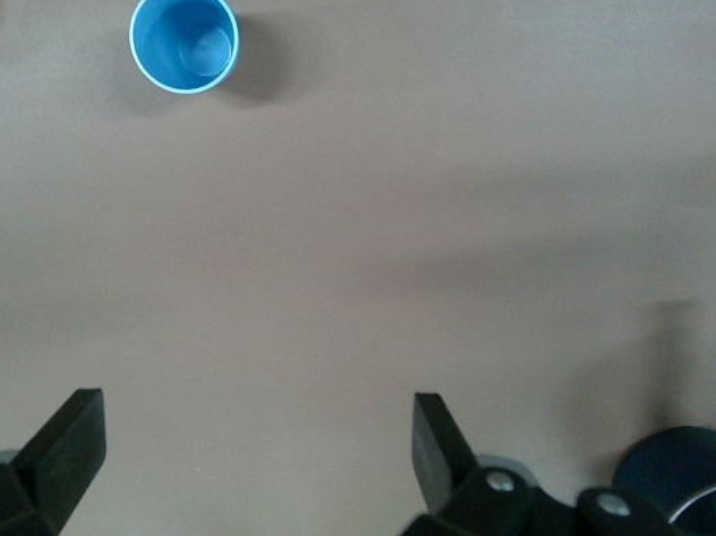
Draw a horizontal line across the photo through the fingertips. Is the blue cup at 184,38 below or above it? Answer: The blue cup at 184,38 appears above the fingertips in the photo.
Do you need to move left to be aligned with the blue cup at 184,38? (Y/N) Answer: Y
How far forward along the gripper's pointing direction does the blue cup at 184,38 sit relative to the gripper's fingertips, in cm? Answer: The blue cup at 184,38 is 32.8 cm ahead.
